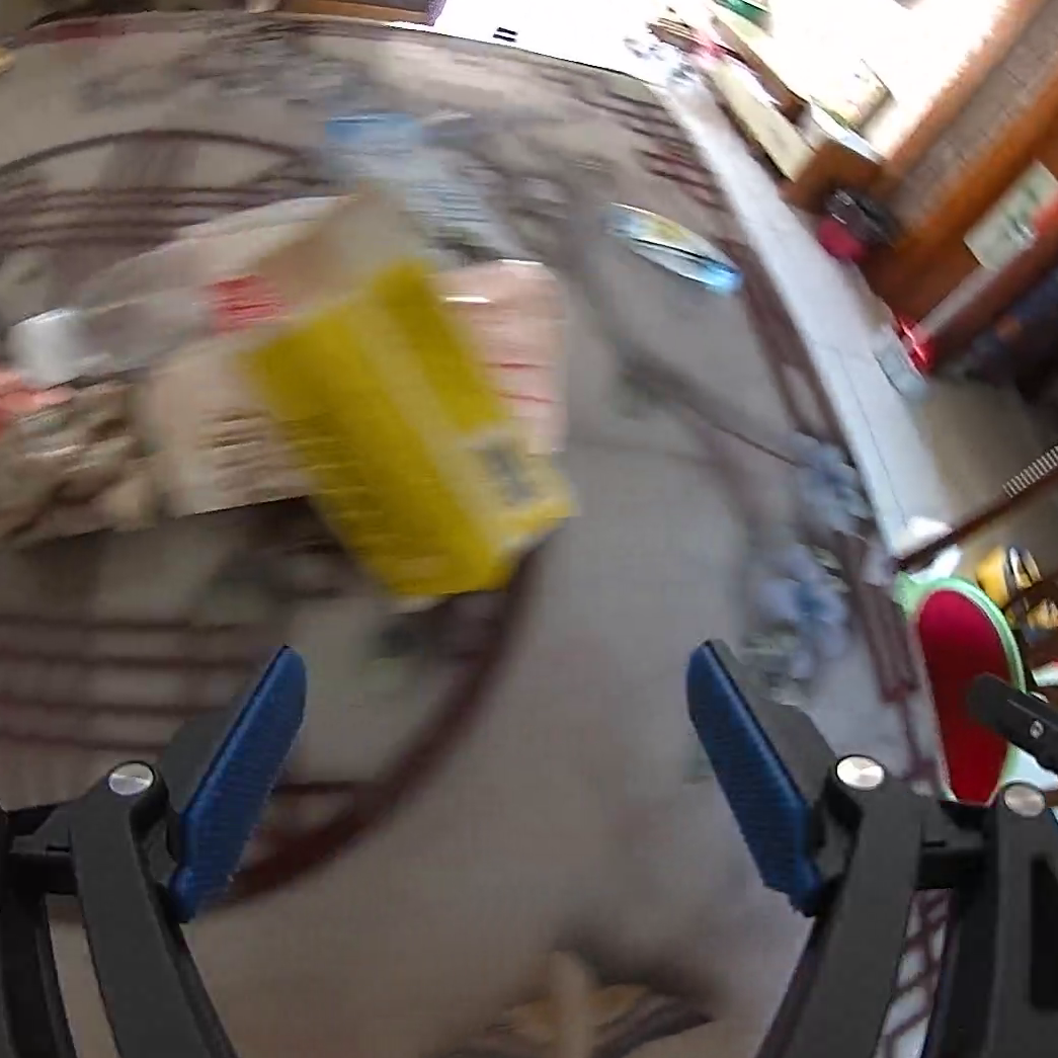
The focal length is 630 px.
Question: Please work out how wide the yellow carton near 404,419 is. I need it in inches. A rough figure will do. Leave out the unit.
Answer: 3

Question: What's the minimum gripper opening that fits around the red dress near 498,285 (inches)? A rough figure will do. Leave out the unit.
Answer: no red dress in view

